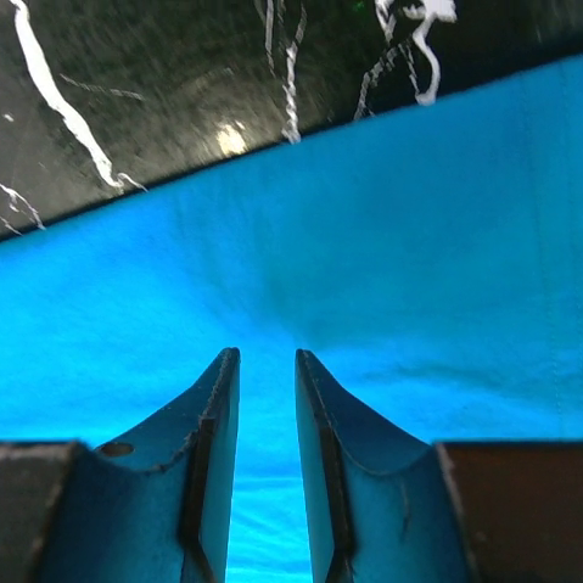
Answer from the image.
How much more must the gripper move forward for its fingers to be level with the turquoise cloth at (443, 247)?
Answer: 0.9 cm
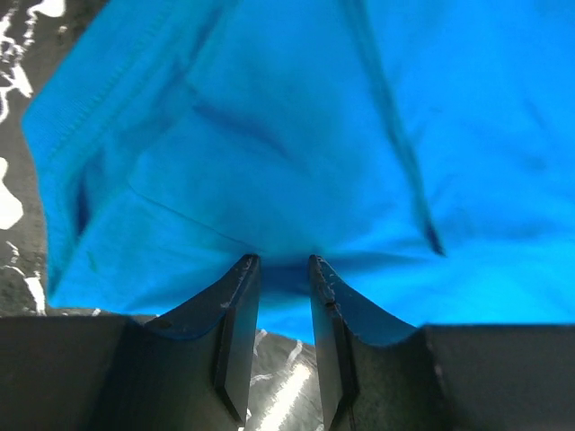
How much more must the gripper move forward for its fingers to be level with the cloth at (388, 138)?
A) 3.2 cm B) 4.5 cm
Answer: A)
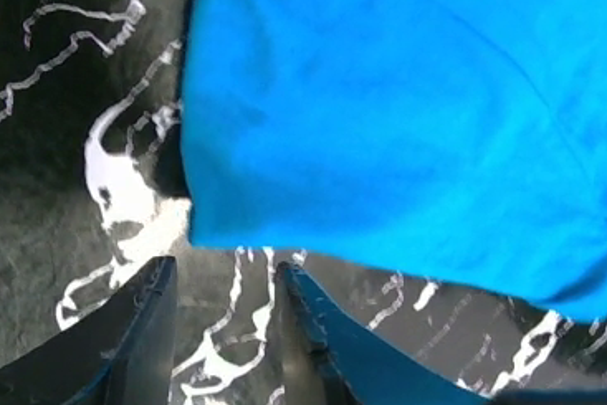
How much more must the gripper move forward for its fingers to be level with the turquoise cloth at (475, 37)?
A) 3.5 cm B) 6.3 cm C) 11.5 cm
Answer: B)
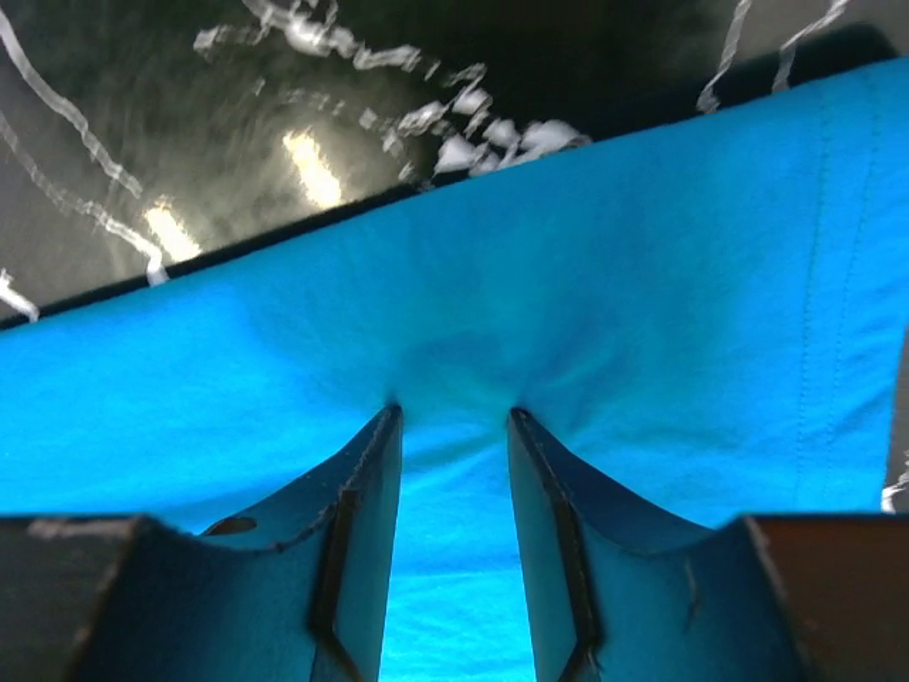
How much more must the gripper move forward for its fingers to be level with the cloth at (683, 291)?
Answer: 0.6 cm
